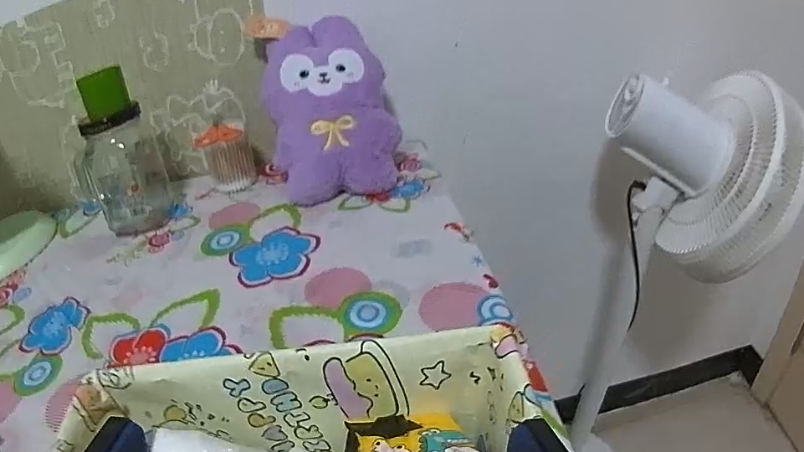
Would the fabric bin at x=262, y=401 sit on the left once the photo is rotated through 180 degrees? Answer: no
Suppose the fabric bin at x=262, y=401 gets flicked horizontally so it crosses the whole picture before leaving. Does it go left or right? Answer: right
